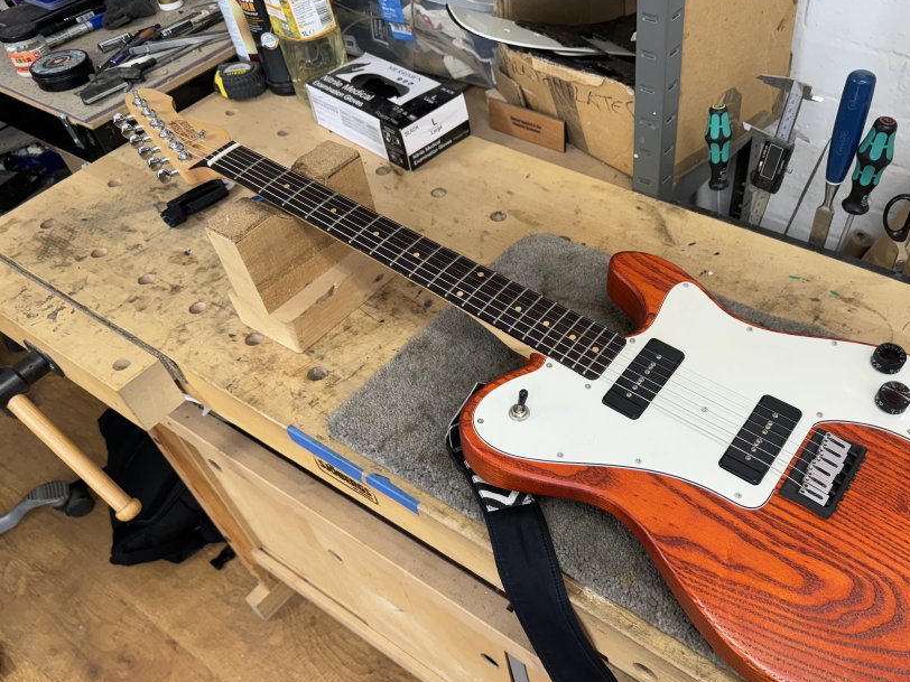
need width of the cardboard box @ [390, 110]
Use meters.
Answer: 0.114 meters
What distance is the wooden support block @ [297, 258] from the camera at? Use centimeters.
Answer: 97.2 centimeters
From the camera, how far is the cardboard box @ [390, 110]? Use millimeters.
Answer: 1177 millimeters
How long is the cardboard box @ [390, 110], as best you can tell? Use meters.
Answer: 0.210 meters
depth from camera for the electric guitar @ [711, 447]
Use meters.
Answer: 0.817 meters
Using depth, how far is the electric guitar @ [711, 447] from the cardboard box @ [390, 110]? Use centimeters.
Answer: 63.3 centimeters
